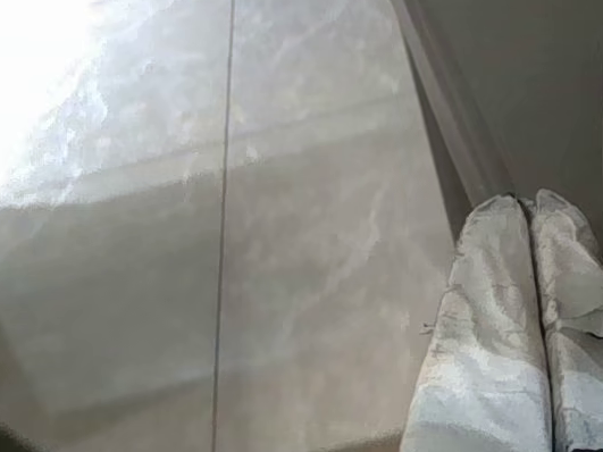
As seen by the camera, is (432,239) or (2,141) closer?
(432,239)

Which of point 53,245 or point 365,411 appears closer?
point 365,411

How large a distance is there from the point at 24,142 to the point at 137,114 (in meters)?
0.185

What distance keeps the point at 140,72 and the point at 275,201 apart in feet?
1.443

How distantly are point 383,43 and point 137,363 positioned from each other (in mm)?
644

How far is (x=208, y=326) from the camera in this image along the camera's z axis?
0.946m

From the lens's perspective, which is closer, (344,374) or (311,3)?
(344,374)

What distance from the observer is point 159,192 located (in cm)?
113.3

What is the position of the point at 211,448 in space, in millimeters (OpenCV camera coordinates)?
(-93, 245, 837)

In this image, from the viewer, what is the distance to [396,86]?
1.151 meters

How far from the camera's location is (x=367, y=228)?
977mm

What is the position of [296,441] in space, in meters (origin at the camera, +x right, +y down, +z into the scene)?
(-0.002, 0.235, 0.809)

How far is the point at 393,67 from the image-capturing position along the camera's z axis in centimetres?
118.8

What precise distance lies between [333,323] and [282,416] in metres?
0.128

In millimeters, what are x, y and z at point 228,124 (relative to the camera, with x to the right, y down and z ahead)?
(-102, -155, 1194)

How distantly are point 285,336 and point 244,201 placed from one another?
0.802 feet

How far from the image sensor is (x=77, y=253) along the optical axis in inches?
43.02

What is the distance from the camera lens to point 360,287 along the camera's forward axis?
0.917 m

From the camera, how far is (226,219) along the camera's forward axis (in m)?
1.058

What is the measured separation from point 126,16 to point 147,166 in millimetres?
435

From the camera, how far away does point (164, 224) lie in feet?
3.570
